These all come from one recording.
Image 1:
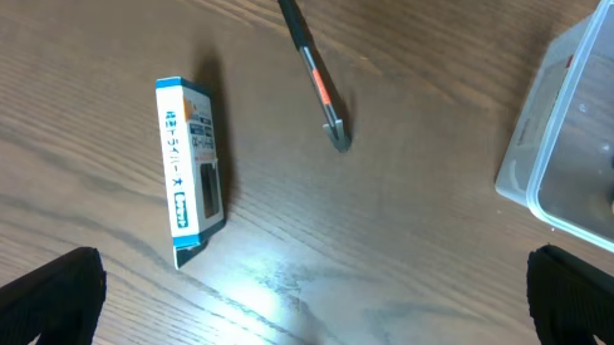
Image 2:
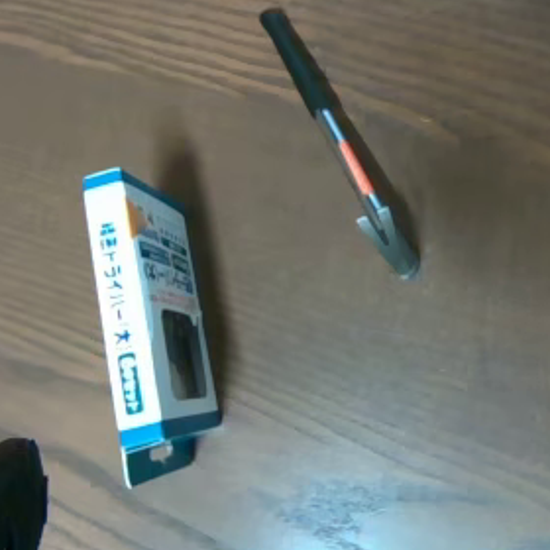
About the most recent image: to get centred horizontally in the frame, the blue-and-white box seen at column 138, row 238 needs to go right.
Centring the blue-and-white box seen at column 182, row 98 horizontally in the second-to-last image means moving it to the right.
